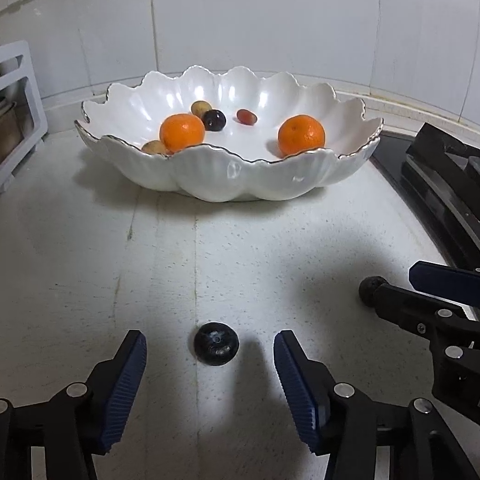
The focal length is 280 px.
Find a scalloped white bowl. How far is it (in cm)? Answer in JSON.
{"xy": [239, 163], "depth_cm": 14.7}
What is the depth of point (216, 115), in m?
0.289
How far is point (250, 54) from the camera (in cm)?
32.3
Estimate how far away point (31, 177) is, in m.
0.279
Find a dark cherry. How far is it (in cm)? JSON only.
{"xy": [216, 342], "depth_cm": 13.3}
